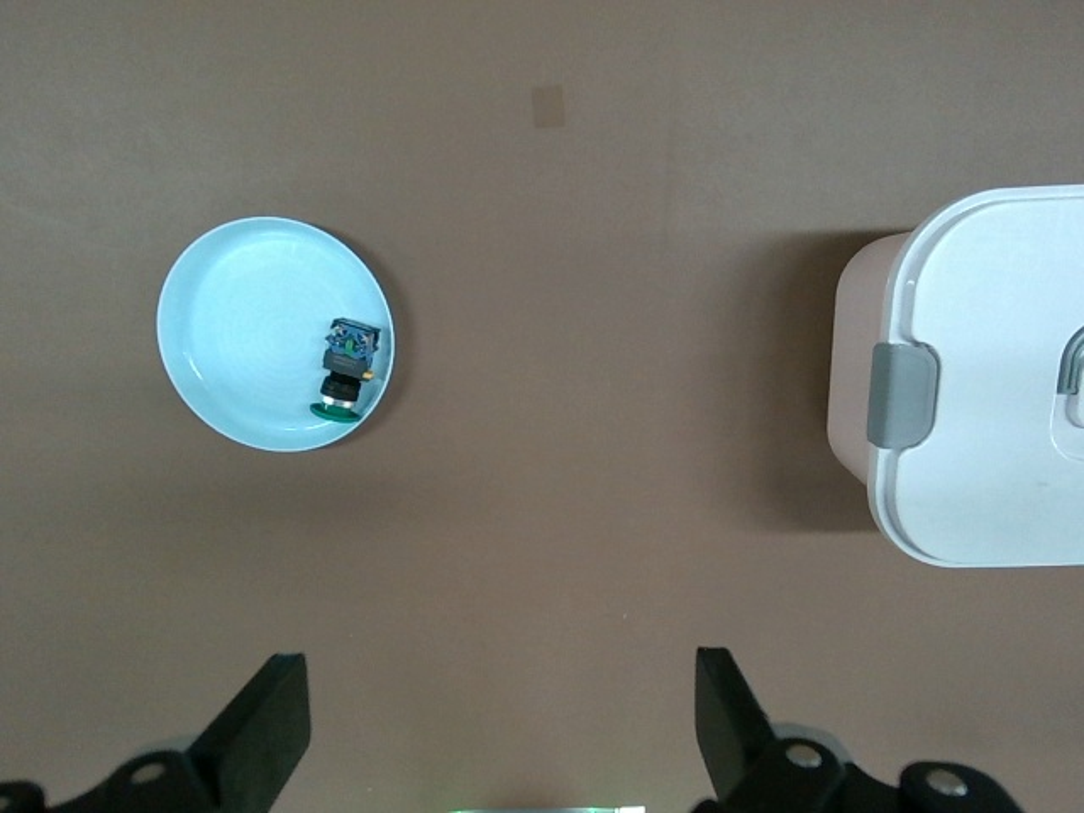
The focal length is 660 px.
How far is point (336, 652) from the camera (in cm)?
59.7
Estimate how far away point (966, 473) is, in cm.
40.3
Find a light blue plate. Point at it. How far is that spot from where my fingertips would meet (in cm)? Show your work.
Where the fingertips would meet: at (506, 662), depth ≈ 16.4 cm
Light blue plate: at (237, 322), depth ≈ 52.4 cm
Ahead = object depth − fingertip depth = 52.4 − 16.4 = 36.0 cm
Right of the fingertips ≈ -23.8 cm
Down from the fingertips ≈ -13.5 cm
Total distance = √(ahead² + right² + down²) = √(36.0² + (-23.8)² + (-13.5)²) = 45.2 cm
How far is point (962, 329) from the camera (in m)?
0.383
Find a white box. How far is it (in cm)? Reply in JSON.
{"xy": [1001, 375], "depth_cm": 39.0}
